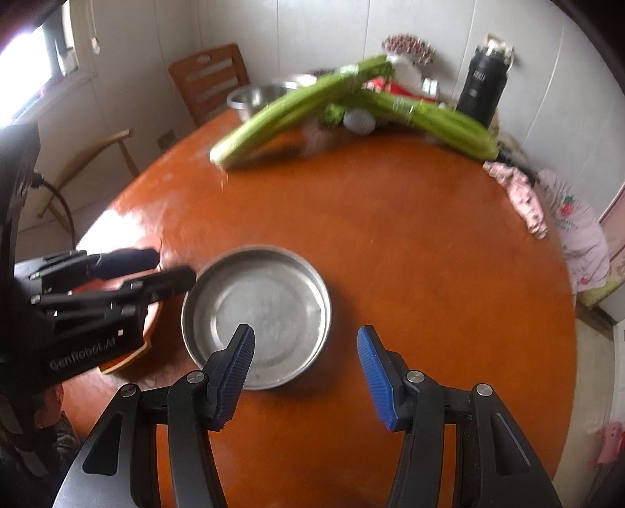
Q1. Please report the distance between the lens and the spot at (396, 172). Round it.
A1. 14 inches

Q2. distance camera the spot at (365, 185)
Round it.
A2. 13 inches

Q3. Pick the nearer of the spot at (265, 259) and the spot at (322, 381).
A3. the spot at (322, 381)

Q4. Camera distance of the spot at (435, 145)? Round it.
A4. 16 inches

